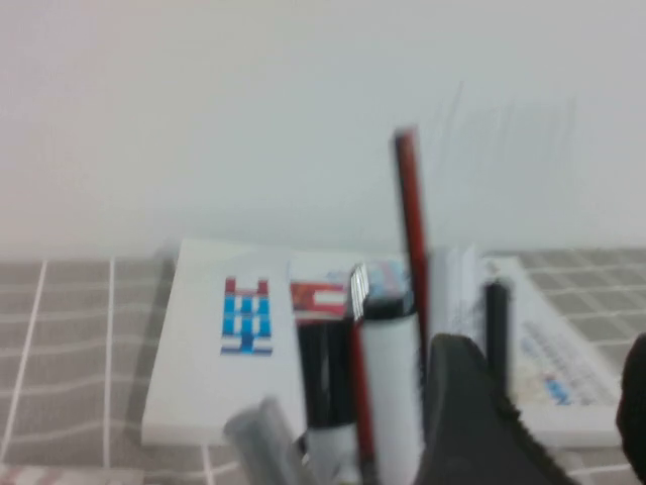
Q1. Need depth of pixel column 26, row 39 from the camera. Use centimeters. Answer in JSON.
A1. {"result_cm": 39.5}

Q2. Quick one: depth of pixel column 606, row 462? Use centimeters. Answer in JSON.
A2. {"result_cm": 35.0}

Q3. Of pixel column 116, row 170 and pixel column 567, row 400, which sits deeper in the scene? Answer in JSON.
A3. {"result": "pixel column 116, row 170"}

Q4. Pixel column 26, row 39 and pixel column 105, row 54: distance? Use centimeters. Answer in JSON.
A4. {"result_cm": 4.8}

Q5. Measure how far pixel column 567, row 400 and pixel column 555, row 50 are from each other. Use centimeters. Answer in JSON.
A5. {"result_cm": 26.7}

Q6. Does pixel column 105, row 54 appear deeper in the image than pixel column 555, row 50? Answer in JSON.
A6. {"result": false}

Q7. Now find how far pixel column 606, row 462 is from pixel column 249, row 207. Use centimeters. Answer in JSON.
A7. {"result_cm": 30.7}

